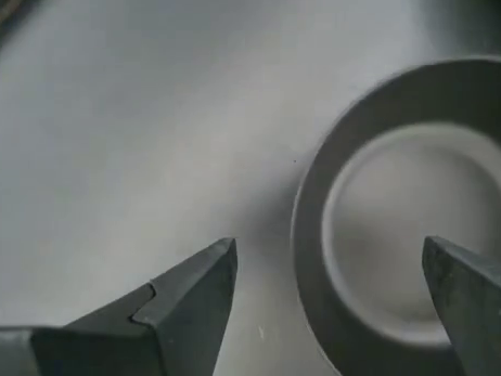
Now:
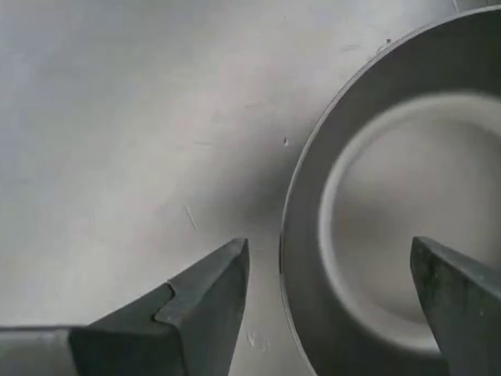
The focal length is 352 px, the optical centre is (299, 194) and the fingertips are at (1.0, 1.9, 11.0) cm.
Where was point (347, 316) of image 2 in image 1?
[353, 318]
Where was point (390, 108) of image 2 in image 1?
[379, 136]
